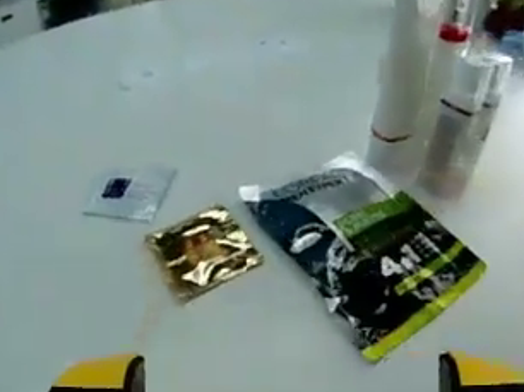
To grasp the small gold sachet at (201, 252), the gripper must open about 2.4 in.
Looking through the camera, the dark green-and-black pouch at (370, 257) is about 9.3 in away.
Comparing the small white sachet at (129, 194) and the round white desk at (7, 279), the smaller distance from the camera belongs to the round white desk.
